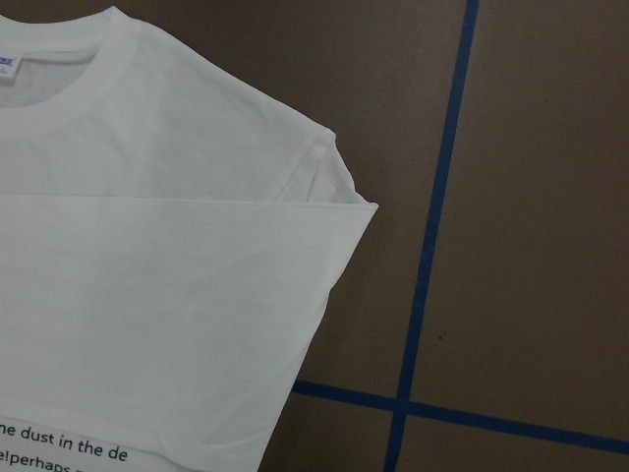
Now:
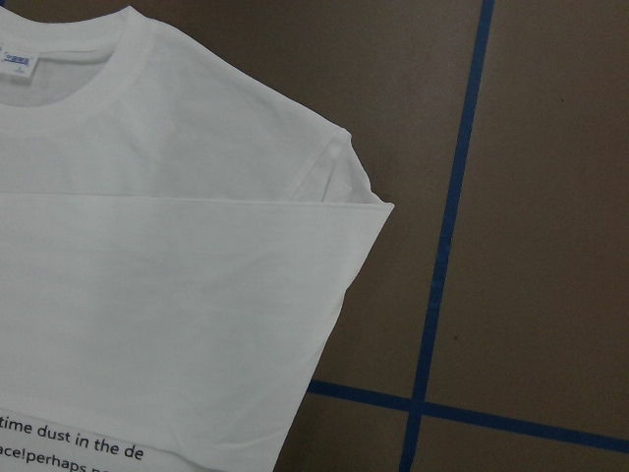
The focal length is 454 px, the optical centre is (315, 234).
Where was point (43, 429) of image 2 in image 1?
[27, 431]
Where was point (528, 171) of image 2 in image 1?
[512, 171]
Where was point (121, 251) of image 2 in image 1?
[105, 252]
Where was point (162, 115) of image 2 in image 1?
[146, 115]
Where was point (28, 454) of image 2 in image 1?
[12, 456]
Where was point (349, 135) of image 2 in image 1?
[333, 135]
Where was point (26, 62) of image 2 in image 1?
[9, 62]
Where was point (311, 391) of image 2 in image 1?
[295, 392]
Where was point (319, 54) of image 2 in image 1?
[304, 54]
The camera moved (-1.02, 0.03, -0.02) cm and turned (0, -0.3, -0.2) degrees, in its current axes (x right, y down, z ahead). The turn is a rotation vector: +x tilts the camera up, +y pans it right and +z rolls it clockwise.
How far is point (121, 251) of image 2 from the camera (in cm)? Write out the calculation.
Same point in image 1: (105, 252)
Lens distortion: small
With the camera's turn undone = (105, 252) rotated by (0, 0.3, 0.2) degrees = (108, 251)
Disparity in x = 108 - 121 = -13 px
Pixels from centre = 108 - 315 = -207 px
Depth = (focal length · move right - pixels from centre · move ahead) / disparity = (454 · (-1.02) - (-207) · (-0.02)) / (-13) = (-463.08 - 4.14) / (-13) = -467.22 / (-13) = 35.9 cm
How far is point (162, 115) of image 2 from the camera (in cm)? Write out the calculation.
Same point in image 1: (146, 115)
Lens distortion: small
With the camera's turn undone = (146, 115) rotated by (0, 0.3, 0.2) degrees = (149, 115)
Disparity in x = 149 - 162 = -13 px
Pixels from centre = 149 - 315 = -166 px
Depth = (focal length · move right - pixels from centre · move ahead) / disparity = (454 · (-1.02) - (-166) · (-0.02)) / (-13) = (-463.08 - 3.32) / (-13) = -466.4 / (-13) = 35.9 cm
